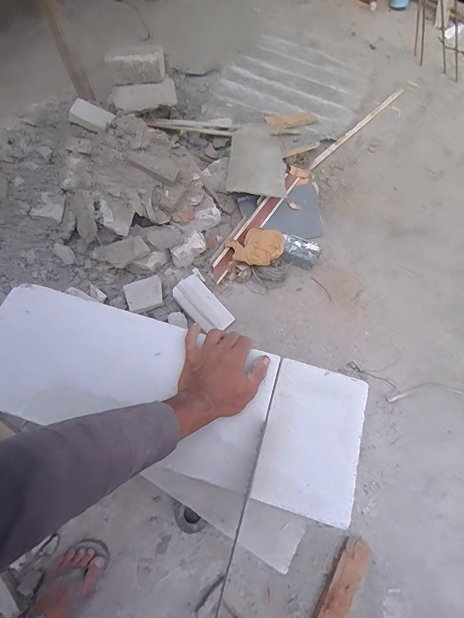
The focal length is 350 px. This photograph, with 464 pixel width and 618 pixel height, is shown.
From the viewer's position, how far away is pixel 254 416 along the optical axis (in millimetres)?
493

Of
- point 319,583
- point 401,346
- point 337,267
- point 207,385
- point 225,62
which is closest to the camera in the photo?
point 207,385

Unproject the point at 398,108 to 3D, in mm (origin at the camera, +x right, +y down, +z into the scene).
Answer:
(706, -851, 1464)

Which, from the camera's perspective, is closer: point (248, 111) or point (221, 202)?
point (221, 202)

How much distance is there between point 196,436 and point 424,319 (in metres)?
0.921

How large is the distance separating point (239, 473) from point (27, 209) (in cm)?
109.3

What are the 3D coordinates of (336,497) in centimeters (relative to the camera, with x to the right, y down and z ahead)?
(13.6, 24.6, 44.9)

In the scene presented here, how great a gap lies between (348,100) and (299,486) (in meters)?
1.587

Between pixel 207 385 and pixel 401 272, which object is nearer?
pixel 207 385

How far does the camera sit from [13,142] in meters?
1.187

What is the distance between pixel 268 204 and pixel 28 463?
1090 mm

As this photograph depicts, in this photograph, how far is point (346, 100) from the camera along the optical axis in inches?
58.78

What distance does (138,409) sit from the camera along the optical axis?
0.393m

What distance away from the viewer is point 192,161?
1.286m

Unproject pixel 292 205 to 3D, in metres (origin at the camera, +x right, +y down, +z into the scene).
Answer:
(0.217, -0.369, 1.234)

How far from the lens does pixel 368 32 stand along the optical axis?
5.565ft

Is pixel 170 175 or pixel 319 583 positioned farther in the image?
pixel 170 175

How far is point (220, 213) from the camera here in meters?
1.185

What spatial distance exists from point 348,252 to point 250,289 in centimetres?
37.3

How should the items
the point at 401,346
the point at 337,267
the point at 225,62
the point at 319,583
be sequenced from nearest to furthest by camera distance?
1. the point at 319,583
2. the point at 401,346
3. the point at 337,267
4. the point at 225,62

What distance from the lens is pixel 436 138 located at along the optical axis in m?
1.417

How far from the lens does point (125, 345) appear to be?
556 millimetres

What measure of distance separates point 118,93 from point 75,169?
28.2 cm
